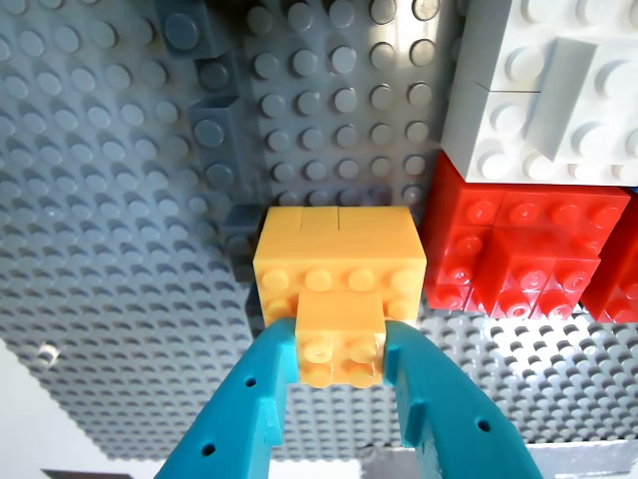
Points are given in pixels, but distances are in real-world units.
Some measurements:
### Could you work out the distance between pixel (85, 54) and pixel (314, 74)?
~1.8 in

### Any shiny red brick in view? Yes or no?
yes

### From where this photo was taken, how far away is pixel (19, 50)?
~2.8 in

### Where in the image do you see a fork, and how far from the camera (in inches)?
not visible

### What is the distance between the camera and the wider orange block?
~2.7 in

